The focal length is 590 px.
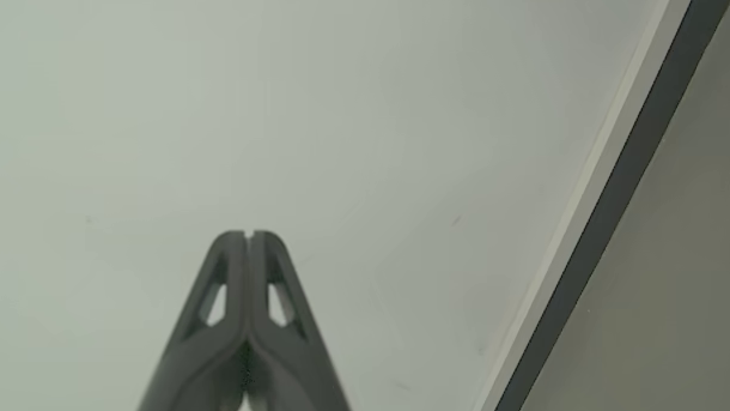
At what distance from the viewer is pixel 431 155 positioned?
65.4 centimetres

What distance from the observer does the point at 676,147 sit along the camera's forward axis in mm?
684

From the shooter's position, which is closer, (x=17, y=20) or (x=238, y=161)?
(x=17, y=20)

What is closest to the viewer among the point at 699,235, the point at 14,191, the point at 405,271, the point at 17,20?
the point at 17,20

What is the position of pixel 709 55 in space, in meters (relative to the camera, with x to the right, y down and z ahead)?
(0.343, -0.151, 0.652)

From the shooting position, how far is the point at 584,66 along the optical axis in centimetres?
63.9

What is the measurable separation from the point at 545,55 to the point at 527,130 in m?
0.08

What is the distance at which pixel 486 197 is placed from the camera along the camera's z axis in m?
0.70

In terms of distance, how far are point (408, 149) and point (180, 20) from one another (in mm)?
271

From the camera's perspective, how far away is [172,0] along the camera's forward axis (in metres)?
0.50

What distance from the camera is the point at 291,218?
657mm

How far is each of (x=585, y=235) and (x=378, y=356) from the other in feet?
0.99

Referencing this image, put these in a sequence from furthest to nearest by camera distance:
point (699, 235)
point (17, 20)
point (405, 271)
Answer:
point (405, 271) > point (699, 235) > point (17, 20)

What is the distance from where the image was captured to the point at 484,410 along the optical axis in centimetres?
90.4

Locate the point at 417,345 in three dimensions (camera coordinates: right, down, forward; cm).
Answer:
(6.7, 18.9, 81.3)

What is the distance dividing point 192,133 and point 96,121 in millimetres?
95

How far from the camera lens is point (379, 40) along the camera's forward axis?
571 mm

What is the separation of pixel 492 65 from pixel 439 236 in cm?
20.8

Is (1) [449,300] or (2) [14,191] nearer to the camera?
(2) [14,191]

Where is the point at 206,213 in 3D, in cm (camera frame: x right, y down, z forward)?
(-17.5, 0.9, 62.9)

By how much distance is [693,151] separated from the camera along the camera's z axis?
664 mm

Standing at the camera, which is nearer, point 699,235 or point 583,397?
point 699,235

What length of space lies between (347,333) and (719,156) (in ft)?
1.47
